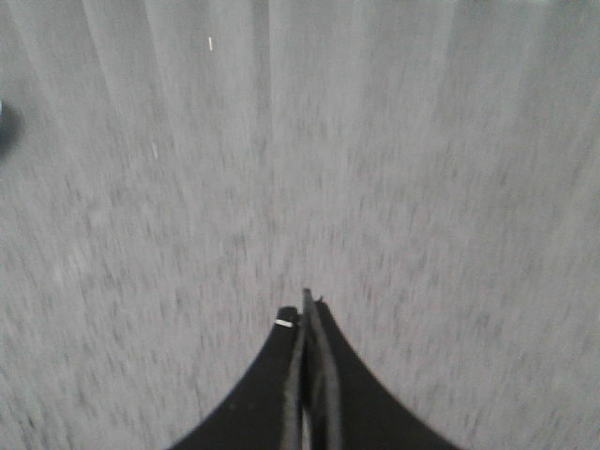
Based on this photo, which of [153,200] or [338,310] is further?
[153,200]

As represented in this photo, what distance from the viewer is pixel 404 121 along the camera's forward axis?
339mm

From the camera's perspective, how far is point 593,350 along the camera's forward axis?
0.635 feet

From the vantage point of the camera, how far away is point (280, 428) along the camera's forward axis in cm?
6.5

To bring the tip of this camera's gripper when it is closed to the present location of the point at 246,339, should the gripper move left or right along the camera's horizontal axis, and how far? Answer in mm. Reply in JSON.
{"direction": "left", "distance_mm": 24}

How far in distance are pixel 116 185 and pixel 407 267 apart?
173mm

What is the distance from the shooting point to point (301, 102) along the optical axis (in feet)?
1.184

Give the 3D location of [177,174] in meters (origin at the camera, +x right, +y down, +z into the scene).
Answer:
(-0.073, -0.024, 0.283)

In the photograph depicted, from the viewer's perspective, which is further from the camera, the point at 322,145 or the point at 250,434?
the point at 322,145

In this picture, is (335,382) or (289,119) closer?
(335,382)

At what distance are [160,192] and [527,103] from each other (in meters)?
0.285

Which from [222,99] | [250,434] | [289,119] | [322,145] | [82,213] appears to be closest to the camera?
[250,434]

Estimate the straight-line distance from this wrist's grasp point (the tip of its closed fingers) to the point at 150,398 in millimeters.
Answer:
90

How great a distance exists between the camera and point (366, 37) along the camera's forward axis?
1.545ft

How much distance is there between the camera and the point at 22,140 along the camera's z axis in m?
0.311

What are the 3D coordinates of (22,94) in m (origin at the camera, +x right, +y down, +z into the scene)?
(-0.214, -0.093, 0.363)

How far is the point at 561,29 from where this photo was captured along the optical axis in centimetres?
49.6

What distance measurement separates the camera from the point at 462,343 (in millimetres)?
195

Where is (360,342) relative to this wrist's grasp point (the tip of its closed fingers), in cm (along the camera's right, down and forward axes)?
(2.4, 2.2, 7.7)

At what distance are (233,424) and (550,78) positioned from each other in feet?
1.405

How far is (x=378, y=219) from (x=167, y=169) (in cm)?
13.3

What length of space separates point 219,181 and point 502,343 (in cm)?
17.4

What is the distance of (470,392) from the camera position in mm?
178

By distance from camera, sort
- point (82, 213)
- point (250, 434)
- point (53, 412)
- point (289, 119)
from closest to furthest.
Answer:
point (250, 434) → point (53, 412) → point (82, 213) → point (289, 119)

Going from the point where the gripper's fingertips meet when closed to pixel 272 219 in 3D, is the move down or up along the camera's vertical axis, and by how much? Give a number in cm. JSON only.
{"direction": "up", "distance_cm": 2.9}

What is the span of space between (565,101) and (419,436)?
0.378 meters

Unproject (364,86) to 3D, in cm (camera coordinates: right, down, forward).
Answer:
(5.6, -10.5, 38.3)
